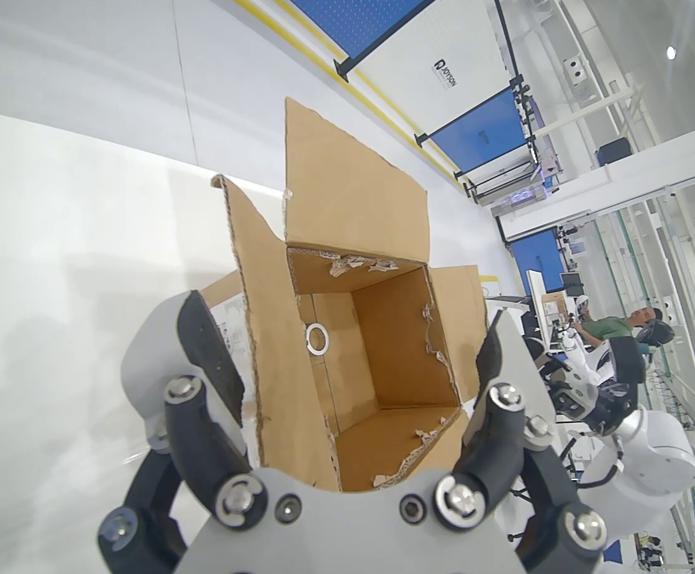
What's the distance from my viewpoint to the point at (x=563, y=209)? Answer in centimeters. 480.9
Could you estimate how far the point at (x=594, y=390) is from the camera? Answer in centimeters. 39.9
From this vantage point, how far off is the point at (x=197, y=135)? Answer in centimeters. 112.7
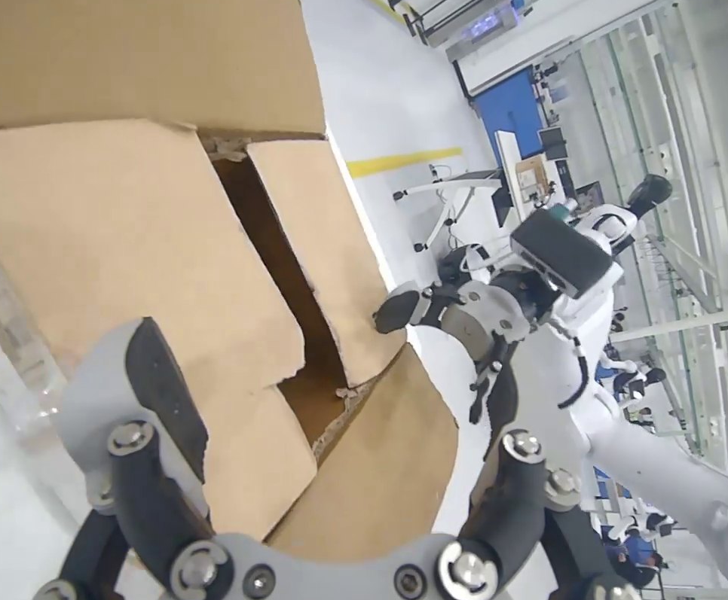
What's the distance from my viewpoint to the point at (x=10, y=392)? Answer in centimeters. 17.7
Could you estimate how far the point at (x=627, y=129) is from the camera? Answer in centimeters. 511.5
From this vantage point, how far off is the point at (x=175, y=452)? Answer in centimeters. 8.0
